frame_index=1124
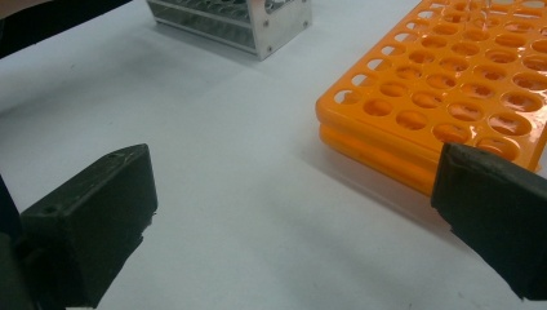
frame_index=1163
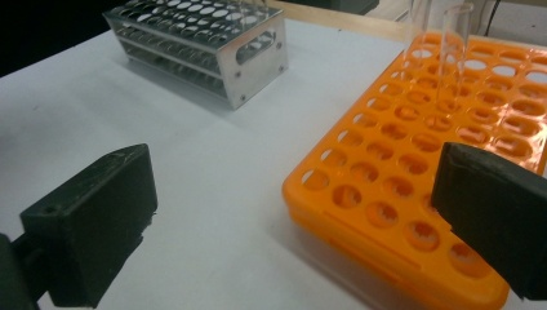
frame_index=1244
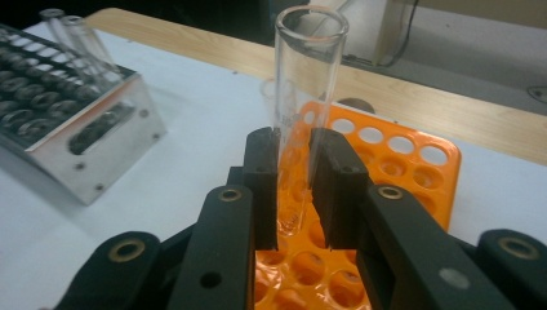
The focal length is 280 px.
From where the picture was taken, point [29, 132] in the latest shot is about 20.0 cm away.
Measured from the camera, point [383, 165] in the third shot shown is 19.6 cm away.
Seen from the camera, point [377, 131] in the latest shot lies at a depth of 21.9 cm.
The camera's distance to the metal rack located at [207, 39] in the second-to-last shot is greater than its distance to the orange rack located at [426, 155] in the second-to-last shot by 10.3 cm.
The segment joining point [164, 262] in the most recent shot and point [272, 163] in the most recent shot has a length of 3.8 cm.
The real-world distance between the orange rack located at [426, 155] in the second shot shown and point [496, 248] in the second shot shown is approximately 12.5 cm.
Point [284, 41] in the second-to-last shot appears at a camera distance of 33.5 cm.
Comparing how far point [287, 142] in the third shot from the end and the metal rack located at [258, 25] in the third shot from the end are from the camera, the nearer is point [287, 142] in the third shot from the end.
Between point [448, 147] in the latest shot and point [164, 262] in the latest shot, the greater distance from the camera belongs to point [448, 147] in the latest shot.
